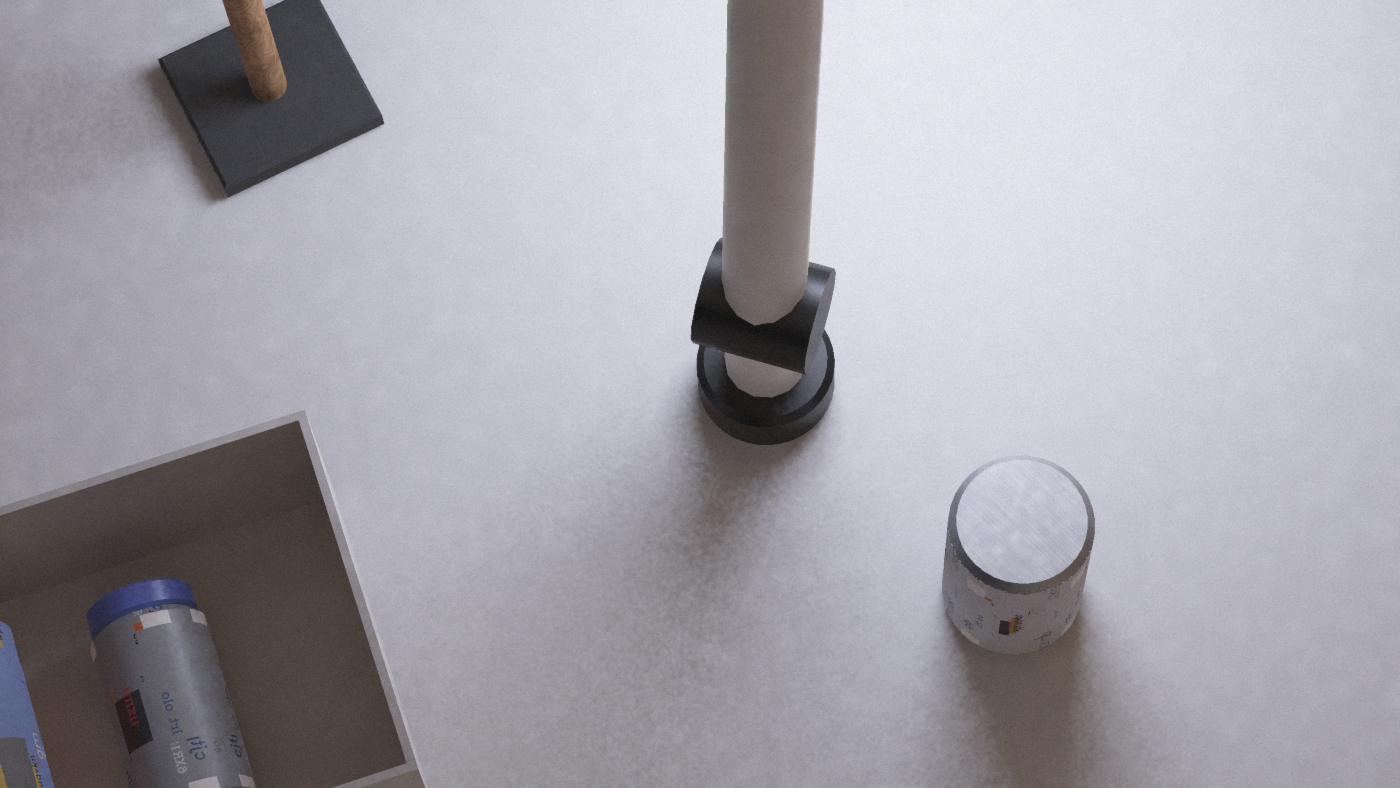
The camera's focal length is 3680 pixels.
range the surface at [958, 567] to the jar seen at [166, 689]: 0.4 m
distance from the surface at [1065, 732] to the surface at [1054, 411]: 0.2 m
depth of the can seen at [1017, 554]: 1.8 m
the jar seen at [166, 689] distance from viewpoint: 1.9 m
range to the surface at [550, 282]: 2.0 m
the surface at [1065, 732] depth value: 1.9 m
